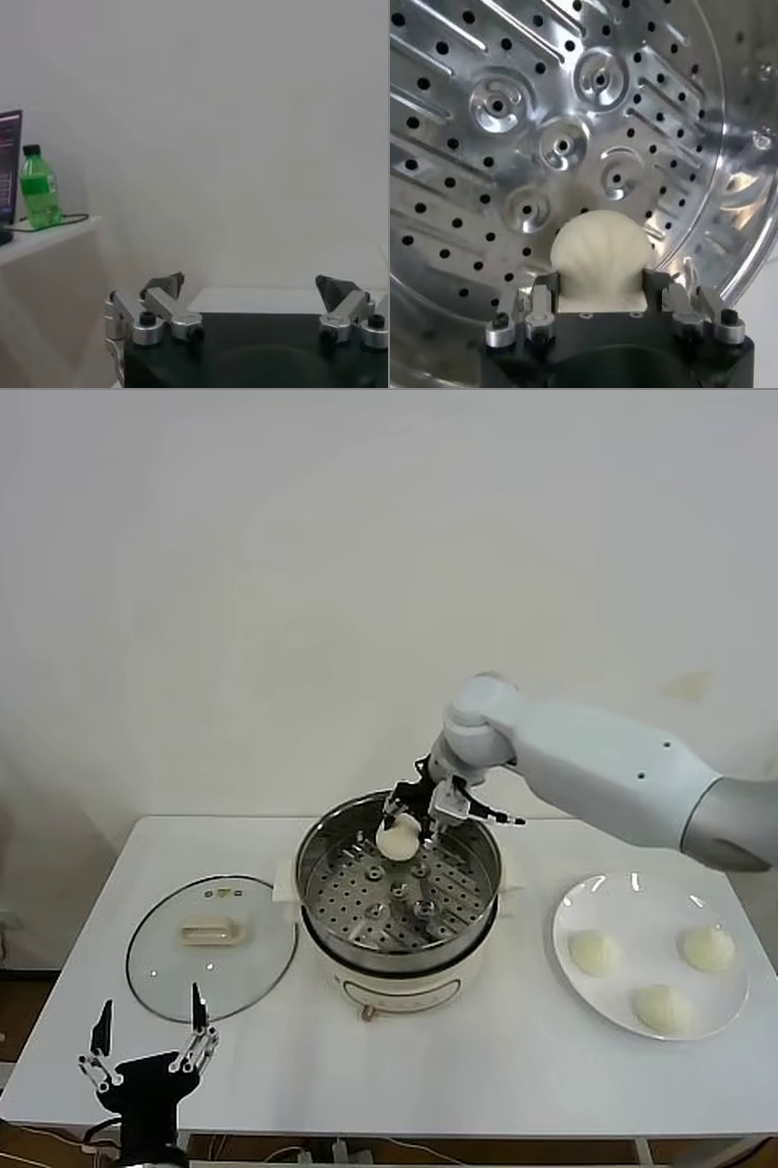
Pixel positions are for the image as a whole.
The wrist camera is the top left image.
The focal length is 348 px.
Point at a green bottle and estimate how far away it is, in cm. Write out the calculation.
Position in the image: (38, 188)
Edge pixels: (22, 189), (53, 182)
Size in the image = √((53 - 22)² + (189 - 182)²) = 32 px
Actual size ≈ 6.1 cm
Distance = focal length · actual size / size in the image = 348 · 6.1 / 32 = 66.3 cm
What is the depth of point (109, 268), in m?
0.94
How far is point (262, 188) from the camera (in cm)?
76.0
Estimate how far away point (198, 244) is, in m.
0.83
